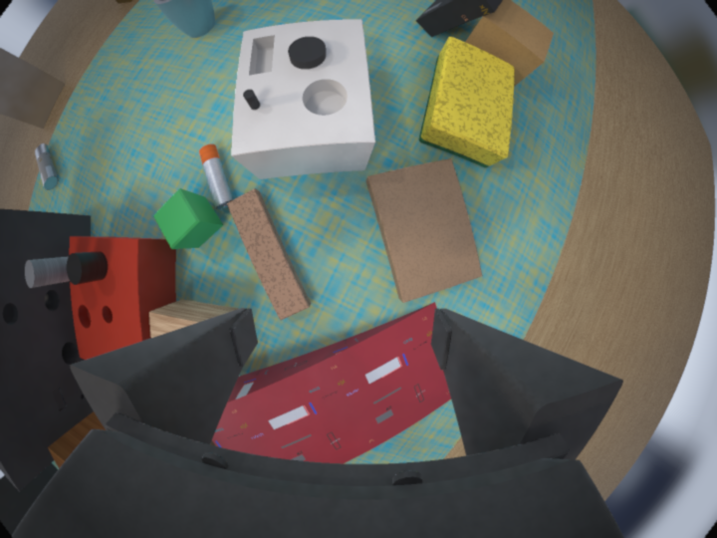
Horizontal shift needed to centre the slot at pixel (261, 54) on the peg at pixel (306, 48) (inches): 1.2in
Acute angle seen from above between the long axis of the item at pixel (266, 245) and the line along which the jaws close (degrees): 66 deg
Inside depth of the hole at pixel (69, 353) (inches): 1.1in
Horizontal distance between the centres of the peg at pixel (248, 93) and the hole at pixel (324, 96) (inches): 1.5in
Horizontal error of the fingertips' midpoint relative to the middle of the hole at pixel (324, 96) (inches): 4.7in
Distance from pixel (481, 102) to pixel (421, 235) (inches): 4.4in
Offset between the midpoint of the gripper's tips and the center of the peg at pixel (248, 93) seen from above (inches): 4.9in
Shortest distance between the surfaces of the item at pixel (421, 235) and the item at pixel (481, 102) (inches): 0.4in
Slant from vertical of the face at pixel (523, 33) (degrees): 90 deg
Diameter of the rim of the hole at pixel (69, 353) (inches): 0.8in
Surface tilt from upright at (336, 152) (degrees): 0 deg
